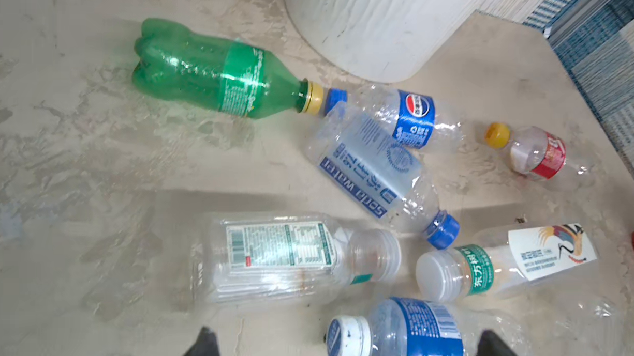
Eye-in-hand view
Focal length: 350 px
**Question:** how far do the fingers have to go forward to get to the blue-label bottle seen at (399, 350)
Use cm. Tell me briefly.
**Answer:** About 9.0 centimetres along the axis.

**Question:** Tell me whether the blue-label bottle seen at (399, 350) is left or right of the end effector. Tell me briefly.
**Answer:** The blue-label bottle seen at (399, 350)? right.

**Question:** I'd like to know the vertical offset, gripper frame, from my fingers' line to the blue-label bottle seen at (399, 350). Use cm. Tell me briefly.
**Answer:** Approximately 13.1 centimetres down.

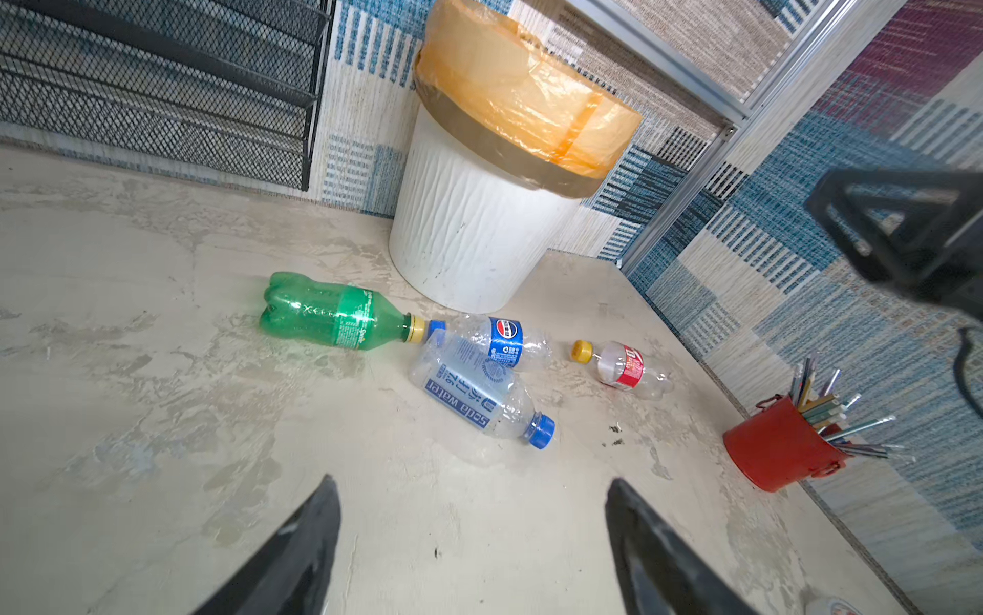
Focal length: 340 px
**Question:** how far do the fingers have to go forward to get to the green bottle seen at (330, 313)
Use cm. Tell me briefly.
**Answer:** About 23.3 centimetres along the axis.

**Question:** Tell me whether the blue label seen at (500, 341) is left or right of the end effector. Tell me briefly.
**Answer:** The blue label seen at (500, 341)? right.

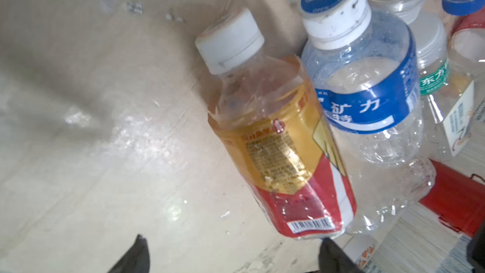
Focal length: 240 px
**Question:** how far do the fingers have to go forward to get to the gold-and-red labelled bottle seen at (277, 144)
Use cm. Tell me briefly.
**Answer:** About 3.0 centimetres along the axis.

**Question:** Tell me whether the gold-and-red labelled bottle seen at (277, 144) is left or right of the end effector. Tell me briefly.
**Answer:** The gold-and-red labelled bottle seen at (277, 144)? right.

